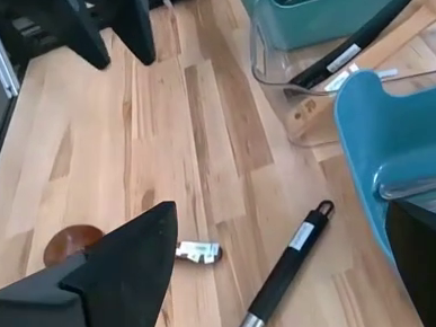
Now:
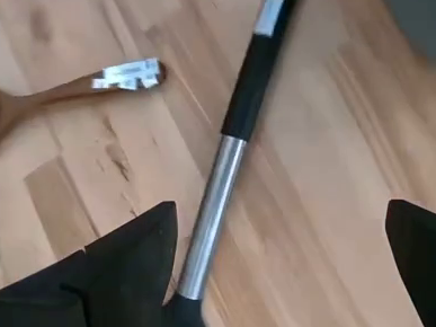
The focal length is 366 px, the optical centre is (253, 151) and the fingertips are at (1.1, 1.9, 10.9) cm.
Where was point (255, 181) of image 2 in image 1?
out of view
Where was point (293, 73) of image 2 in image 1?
[310, 282]
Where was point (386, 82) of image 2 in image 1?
[377, 306]
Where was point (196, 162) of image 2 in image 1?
out of view
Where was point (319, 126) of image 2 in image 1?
out of view
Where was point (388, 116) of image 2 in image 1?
out of view
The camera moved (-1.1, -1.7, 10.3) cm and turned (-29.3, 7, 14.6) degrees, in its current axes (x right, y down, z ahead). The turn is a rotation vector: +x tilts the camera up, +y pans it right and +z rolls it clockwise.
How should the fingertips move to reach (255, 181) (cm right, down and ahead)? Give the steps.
In image 1: out of view, so can't triangulate
Depth by eye ≈ 23.6 cm
Right of the camera = (x - centre x) · depth / focal length = (255 - 253) · 23.6 / 366 = 0.1 cm
Down from the camera = (y - centre y) · depth / focal length = (181 - 151) · 23.6 / 366 = 1.9 cm
Offset = (right, down, depth) - fingertips = (0.1, 1.9, 23.6) - (1.1, 1.9, 10.9) = (-1.0, 0.0, 12.7) cm
Would closing now pinch that exact spot? no
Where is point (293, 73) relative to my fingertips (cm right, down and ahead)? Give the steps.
In image 1: (310, 282)
Lens distortion: small
Without the rotation = (310, 282) rotated by (29.3, -7, -14.6) degrees = (269, 78)
Disparity in x = 269 - 293 = -24 px
Pixels from centre = 269 - 253 = 16 px
Depth = (focal length · move right - pixels from centre · move ahead) / disparity = (366 · (-1.1) - 16 · 10.3) / (-24) = (-402.6 - 164.8) / (-24) = -567.4 / (-24) = 23.6 cm
Right of the camera = (x - centre x) · depth / focal length = (293 - 253) · 23.6 / 366 = 2.6 cm
Down from the camera = (y - centre y) · depth / focal length = (73 - 151) · 23.6 / 366 = -5.0 cm
Offset = (right, down, depth) - fingertips = (2.6, -5.0, 23.6) - (1.1, 1.9, 10.9) = (1.5, -6.9, 12.7) cm
Would closing now pinch that exact spot? no
